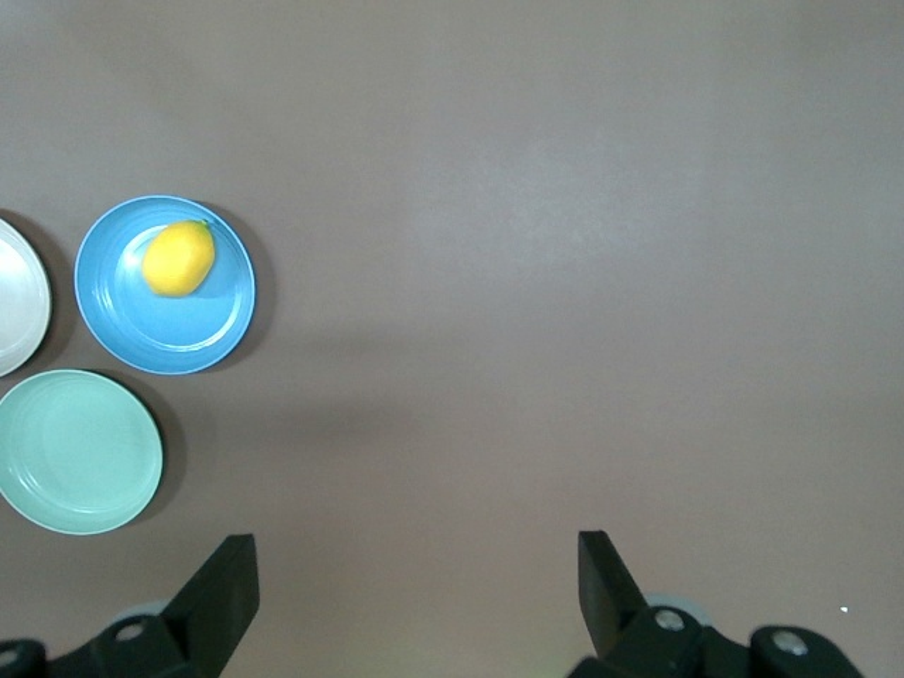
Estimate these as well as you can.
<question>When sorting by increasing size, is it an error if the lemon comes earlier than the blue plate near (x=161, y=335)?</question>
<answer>no</answer>
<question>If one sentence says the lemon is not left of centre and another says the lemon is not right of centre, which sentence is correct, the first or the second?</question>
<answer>the second</answer>
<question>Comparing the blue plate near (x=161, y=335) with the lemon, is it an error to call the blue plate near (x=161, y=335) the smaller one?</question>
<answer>yes</answer>
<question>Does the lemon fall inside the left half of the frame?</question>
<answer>yes</answer>
